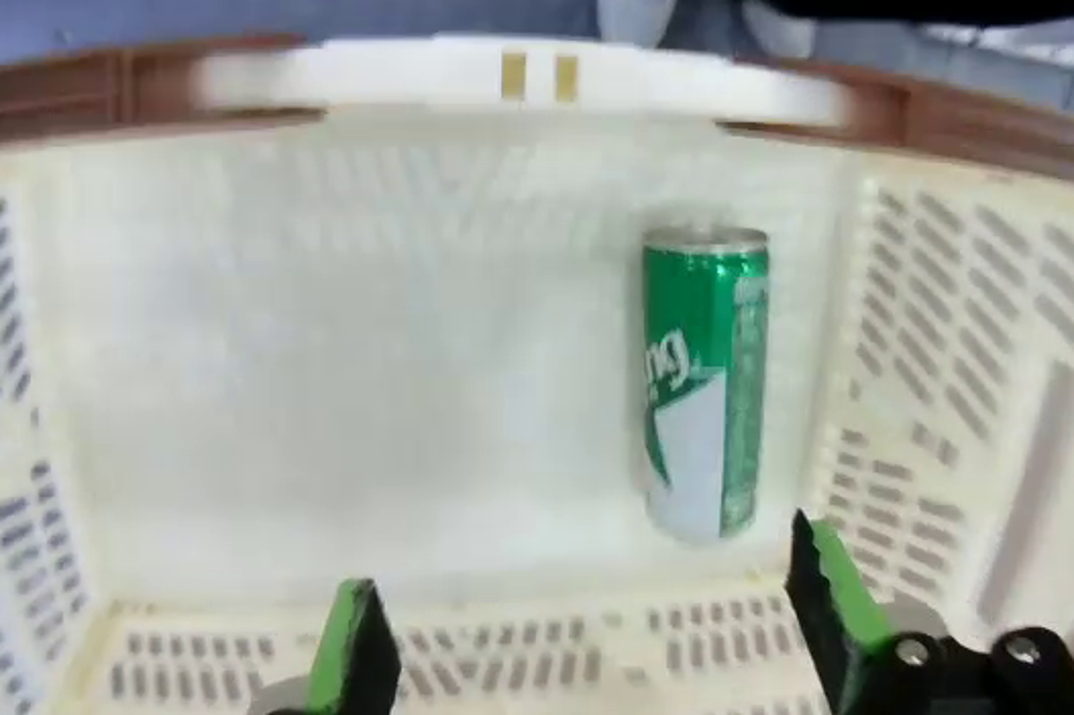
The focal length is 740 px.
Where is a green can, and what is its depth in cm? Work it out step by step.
Position in the image: (708, 379)
Edges: (645, 385), (763, 385)
Size in pixels = 763 - 645 = 118 px
Actual size ≈ 5.0 cm
Distance from the camera = focal length × actual size / size in pixels = 740 × 5.0 / 118 = 31.4 cm
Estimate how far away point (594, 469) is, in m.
0.34
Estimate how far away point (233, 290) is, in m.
0.29
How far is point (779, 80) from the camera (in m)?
0.10
